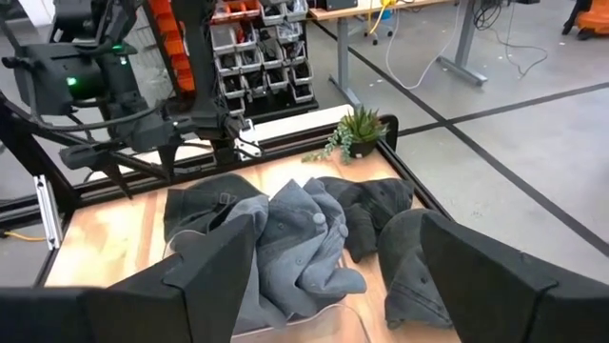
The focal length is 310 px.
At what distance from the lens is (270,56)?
2.424 m

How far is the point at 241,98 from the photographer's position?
8.079 ft

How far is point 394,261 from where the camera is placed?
0.480 meters

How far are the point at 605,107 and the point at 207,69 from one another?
124.72 inches

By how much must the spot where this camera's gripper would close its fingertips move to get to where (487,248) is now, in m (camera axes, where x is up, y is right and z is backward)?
(0.000, 0.035, 0.034)

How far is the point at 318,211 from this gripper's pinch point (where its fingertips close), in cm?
29.7

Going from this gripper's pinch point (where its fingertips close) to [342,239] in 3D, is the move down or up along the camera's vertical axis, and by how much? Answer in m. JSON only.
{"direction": "down", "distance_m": 0.062}

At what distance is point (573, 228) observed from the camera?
1.601 metres

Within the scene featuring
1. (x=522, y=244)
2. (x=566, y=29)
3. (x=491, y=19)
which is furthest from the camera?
(x=491, y=19)

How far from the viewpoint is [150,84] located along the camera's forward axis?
2.937 metres

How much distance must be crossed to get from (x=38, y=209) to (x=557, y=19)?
557.3 centimetres

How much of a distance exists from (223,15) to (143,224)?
6.394 feet

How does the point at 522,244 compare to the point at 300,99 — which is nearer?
the point at 522,244

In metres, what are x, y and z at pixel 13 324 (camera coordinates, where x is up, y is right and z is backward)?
(-0.017, -0.034, -0.035)

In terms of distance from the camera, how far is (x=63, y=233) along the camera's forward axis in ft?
2.136

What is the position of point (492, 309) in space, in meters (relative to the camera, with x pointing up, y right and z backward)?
(-0.031, 0.043, -0.070)

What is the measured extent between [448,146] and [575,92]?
145.3cm

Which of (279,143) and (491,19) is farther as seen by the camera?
(491,19)

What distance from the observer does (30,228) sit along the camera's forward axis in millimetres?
696

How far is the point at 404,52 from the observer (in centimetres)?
365.3

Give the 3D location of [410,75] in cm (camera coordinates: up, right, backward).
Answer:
(102.0, 109.0, -317.8)

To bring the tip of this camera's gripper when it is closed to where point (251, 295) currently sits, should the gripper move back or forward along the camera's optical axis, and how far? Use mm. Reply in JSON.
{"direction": "forward", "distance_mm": 226}

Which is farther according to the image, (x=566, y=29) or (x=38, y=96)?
(x=566, y=29)

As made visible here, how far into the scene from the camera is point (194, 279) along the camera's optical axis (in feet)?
0.206

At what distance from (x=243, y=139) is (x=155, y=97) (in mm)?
2693

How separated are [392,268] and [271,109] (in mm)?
2243

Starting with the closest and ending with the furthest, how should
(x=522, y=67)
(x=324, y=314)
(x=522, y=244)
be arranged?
1. (x=324, y=314)
2. (x=522, y=244)
3. (x=522, y=67)
